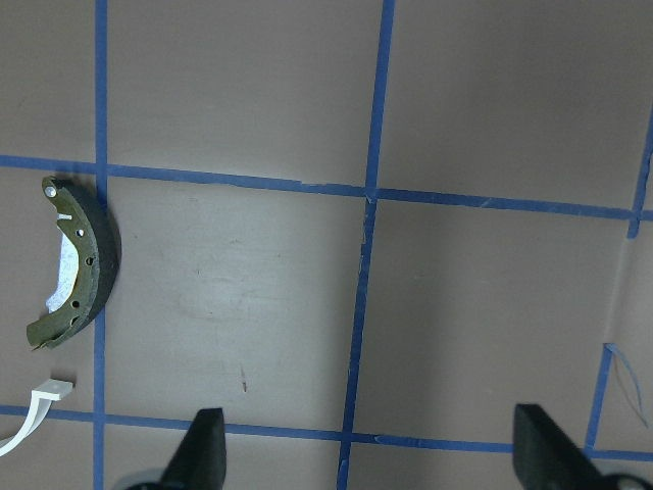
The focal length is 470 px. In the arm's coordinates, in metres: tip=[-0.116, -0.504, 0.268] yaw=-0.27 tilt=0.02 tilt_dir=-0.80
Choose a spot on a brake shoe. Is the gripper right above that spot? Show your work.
Brake shoe: pixel (83, 260)
Where the gripper would land: (338, 272)
Gap right in the image ≈ -0.223 m
Gap up in the image ≈ 0.018 m
Image right, in the arm's axes = (cos(yaw), sin(yaw)) = (cos(-0.27), sin(-0.27)) = (0.964, -0.267)
Image up, in the arm's axes = (-sin(yaw), cos(yaw)) = (0.267, 0.964)
Move = gap right × image right + gap up × image up = -0.223 × (0.964, -0.267) + 0.018 × (0.267, 0.964) = (-0.210, 0.077) m
Target = tip + move = (-0.116, -0.504) + (-0.210, 0.077) = (-0.326, -0.427) m
Length of the move = √((-0.210)² + 0.077²) = 0.224 m
Lined up (within 0.02 m)? 0.224 ≥ 0.02, so no
